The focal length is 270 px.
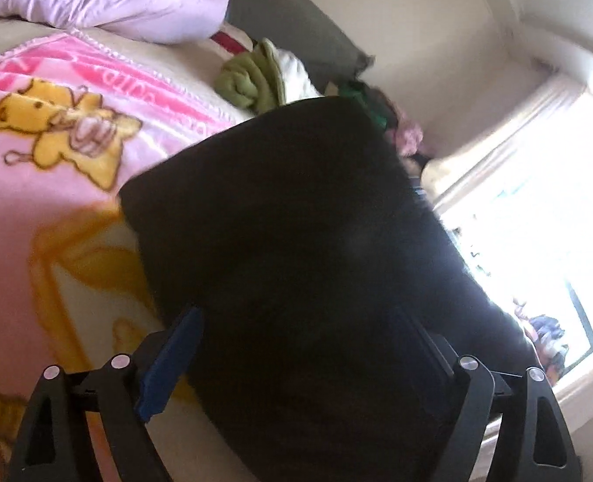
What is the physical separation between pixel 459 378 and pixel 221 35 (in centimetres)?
165.6

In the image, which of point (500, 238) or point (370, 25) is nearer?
point (370, 25)

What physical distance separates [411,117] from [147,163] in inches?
100.63

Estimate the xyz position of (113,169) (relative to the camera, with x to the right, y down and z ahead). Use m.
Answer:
(-0.210, -0.082, 0.250)

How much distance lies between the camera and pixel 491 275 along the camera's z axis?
155.0cm

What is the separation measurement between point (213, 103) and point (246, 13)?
1.289m

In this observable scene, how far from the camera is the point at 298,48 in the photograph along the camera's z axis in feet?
4.914

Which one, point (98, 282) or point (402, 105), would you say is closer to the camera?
point (98, 282)

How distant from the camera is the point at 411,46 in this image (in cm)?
170.6

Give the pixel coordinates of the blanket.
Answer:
(30, 177)

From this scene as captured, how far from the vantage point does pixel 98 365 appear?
0.451 feet

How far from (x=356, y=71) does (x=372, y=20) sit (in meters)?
0.513

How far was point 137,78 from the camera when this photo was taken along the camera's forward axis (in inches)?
14.25

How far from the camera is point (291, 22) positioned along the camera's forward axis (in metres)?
1.377

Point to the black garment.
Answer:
[294,243]

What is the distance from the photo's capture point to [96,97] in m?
0.269

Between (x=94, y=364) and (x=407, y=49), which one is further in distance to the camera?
(x=407, y=49)

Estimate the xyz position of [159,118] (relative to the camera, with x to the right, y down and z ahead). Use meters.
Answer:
(-0.219, -0.196, 0.361)

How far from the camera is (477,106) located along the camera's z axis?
190.3cm
